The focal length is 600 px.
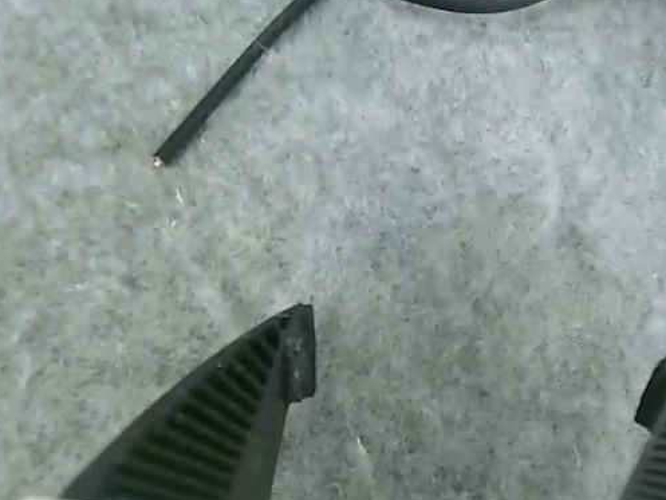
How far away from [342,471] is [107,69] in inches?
4.30

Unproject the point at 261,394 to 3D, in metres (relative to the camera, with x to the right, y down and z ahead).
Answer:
(-0.012, 0.025, 0.105)

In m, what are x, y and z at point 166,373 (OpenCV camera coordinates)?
(-0.037, 0.027, 0.138)

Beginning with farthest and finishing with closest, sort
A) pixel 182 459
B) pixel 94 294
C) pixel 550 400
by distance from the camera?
pixel 550 400 > pixel 94 294 > pixel 182 459

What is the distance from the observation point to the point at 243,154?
149 mm

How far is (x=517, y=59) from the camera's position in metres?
0.18

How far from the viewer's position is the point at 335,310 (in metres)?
0.15

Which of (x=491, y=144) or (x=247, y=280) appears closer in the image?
(x=247, y=280)

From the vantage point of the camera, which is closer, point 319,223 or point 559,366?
point 319,223

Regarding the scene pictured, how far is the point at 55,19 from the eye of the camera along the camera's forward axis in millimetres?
138

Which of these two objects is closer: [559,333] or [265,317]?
[265,317]

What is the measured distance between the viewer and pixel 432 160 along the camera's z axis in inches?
6.54

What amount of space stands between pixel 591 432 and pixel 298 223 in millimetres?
106

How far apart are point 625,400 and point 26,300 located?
0.538 ft

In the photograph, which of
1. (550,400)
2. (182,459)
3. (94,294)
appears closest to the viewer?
(182,459)

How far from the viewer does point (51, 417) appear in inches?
5.11

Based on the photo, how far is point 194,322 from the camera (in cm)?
14.1

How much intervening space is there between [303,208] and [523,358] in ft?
0.25

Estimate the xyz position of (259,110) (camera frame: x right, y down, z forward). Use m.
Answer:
(-0.018, -0.035, 0.151)

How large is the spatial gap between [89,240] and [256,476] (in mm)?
67

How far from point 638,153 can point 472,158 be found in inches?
2.55

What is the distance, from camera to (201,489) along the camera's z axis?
0.09 metres

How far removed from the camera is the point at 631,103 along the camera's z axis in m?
0.19
